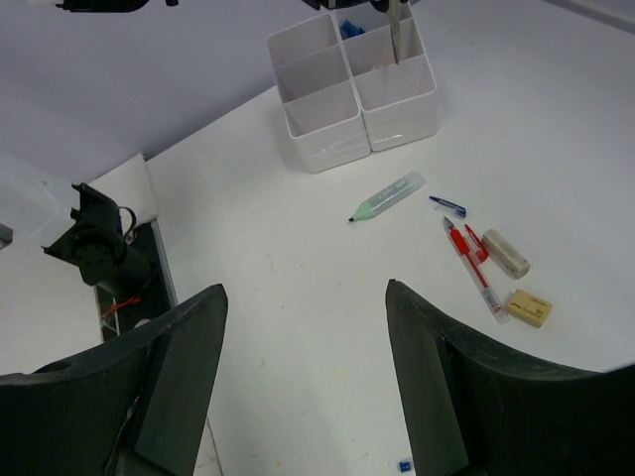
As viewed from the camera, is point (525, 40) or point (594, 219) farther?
point (525, 40)

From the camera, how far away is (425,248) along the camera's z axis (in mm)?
432

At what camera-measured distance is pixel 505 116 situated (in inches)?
19.64

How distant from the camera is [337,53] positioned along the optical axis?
1.659 feet

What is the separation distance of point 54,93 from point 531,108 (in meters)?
0.687

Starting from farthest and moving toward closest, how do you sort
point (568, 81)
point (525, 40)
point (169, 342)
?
1. point (525, 40)
2. point (568, 81)
3. point (169, 342)

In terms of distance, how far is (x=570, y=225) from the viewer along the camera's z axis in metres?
0.394

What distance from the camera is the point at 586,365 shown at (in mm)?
323

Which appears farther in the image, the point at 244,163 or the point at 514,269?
the point at 244,163

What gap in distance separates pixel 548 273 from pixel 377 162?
0.248 m

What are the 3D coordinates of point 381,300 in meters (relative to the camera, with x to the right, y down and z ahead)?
(0.065, 0.064, 0.414)

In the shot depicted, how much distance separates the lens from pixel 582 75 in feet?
1.629

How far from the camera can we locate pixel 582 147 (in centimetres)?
43.9

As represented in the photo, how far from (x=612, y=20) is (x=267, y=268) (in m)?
0.582

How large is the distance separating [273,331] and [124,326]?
0.678 ft

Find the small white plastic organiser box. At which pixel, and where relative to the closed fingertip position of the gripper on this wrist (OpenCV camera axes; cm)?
[342, 129], offset (3.4, -15.8, 34.0)

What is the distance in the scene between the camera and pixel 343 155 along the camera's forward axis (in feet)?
1.722

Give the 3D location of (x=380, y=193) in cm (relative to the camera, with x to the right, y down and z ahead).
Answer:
(7.5, -5.7, 48.1)
